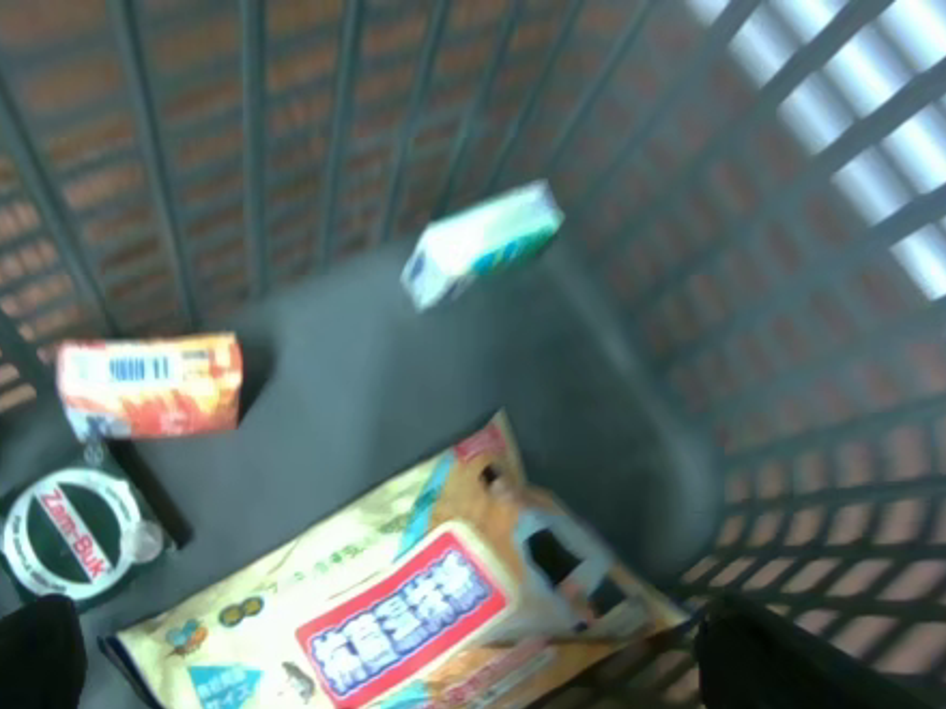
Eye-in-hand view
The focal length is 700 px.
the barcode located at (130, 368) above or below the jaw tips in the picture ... above
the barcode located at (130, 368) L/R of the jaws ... left
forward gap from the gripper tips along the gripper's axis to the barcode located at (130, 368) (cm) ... 19.3
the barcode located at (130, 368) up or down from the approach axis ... down
